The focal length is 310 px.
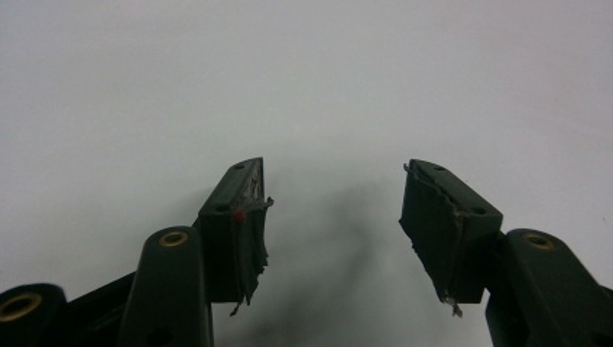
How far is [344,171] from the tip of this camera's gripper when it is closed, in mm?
25

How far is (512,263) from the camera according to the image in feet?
0.203

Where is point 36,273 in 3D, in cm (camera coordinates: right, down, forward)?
(-9.2, 3.4, 10.7)

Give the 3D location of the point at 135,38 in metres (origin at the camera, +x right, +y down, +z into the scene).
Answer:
(-0.094, -0.074, 0.170)

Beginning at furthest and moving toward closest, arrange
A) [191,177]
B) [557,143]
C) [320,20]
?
[320,20] > [557,143] > [191,177]

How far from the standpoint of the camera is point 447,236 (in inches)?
2.92

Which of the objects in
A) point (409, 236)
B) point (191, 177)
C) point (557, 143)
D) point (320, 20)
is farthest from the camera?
point (320, 20)

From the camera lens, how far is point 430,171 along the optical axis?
3.51 inches

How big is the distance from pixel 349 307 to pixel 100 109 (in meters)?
0.138

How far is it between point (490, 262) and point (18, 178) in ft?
0.544

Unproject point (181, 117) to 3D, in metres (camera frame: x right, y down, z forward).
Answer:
(-0.058, -0.026, 0.145)

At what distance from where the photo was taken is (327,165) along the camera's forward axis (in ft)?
0.447

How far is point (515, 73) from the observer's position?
17.8 cm

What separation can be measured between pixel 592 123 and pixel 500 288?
0.500ft

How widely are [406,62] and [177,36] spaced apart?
0.423 ft

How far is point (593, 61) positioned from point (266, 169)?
0.209 meters

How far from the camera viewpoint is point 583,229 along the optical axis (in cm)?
12.9

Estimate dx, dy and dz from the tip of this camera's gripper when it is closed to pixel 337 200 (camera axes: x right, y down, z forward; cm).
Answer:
(0.3, 0.3, 1.5)

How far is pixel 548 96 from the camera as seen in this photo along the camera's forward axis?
17.0cm

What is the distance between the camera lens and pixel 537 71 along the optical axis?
0.180m

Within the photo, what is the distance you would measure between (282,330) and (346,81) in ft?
0.395

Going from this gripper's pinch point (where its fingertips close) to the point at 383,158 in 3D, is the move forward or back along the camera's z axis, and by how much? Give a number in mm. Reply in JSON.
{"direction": "forward", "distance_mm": 27}

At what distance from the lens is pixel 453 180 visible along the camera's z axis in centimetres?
8.5

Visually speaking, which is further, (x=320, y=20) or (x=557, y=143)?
(x=320, y=20)

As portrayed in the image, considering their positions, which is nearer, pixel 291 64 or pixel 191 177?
pixel 191 177

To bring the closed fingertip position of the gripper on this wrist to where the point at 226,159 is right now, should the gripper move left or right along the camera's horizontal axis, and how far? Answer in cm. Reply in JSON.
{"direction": "left", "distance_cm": 4.4}

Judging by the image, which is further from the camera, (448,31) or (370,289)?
(448,31)
